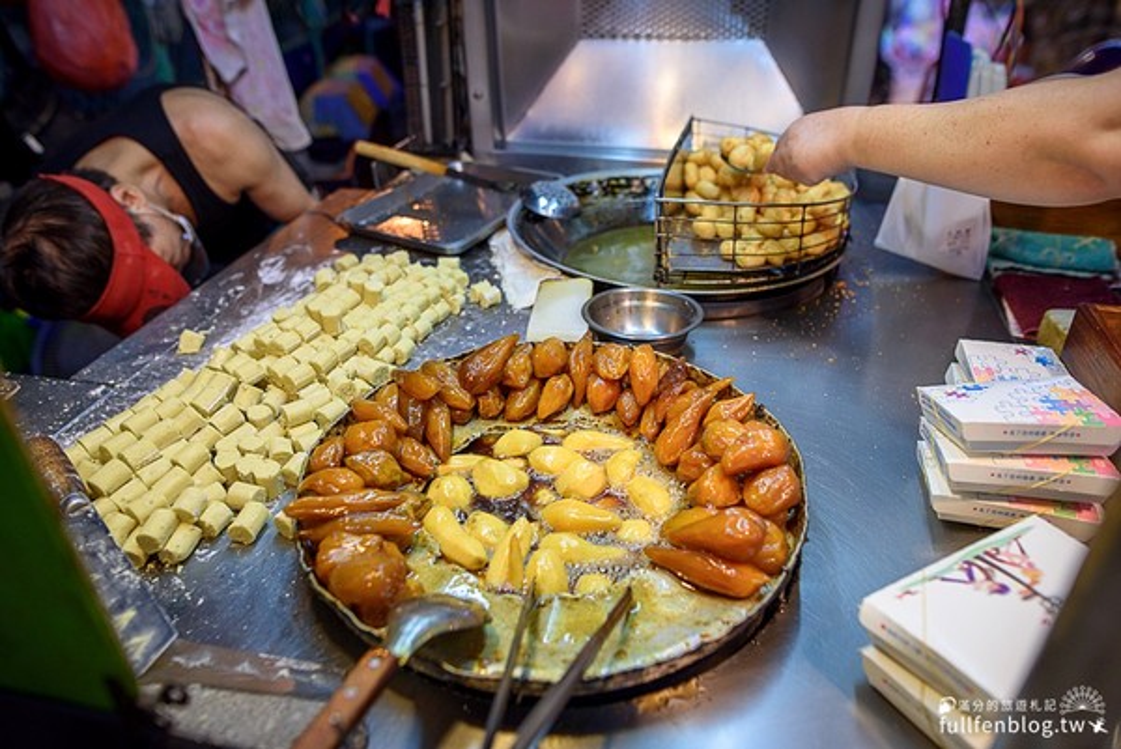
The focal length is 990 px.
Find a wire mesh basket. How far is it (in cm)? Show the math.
Position in the image: (742, 215)
Opposite edges: (658, 189), (845, 243)
Span in the image = √((845 − 658)² + (243 − 189)²) = 195 px
Actual span ≈ 27.3 cm
Depth = focal length × actual span ÷ span in the image = 990 × 27.3 ÷ 195 = 138.6 cm
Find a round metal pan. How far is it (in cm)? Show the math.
Position in the image: (570, 617)
Opposite edges: (361, 635), (787, 591)
Span in the image = √((787 − 361)² + (635 − 591)²) = 428 px
Actual span ≈ 35.7 cm
Depth = focal length × actual span ÷ span in the image = 990 × 35.7 ÷ 428 = 82.6 cm
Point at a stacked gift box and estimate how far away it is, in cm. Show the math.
Position in the image: (1017, 441)
Opposite edges: (918, 389), (1116, 492)
Span in the image = √((1116 − 918)² + (492 − 389)²) = 223 px
Actual span ≈ 21.5 cm
Depth = focal length × actual span ÷ span in the image = 990 × 21.5 ÷ 223 = 95.4 cm
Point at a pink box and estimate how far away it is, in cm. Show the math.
Position in the image: (1002, 505)
Opposite edges: (925, 486), (1099, 527)
Span in the image = √((1099 − 925)² + (527 − 486)²) = 179 px
Actual span ≈ 17.5 cm
Depth = focal length × actual span ÷ span in the image = 990 × 17.5 ÷ 179 = 96.8 cm
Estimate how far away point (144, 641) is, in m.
0.77
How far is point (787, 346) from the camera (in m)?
1.32
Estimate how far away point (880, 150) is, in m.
1.15
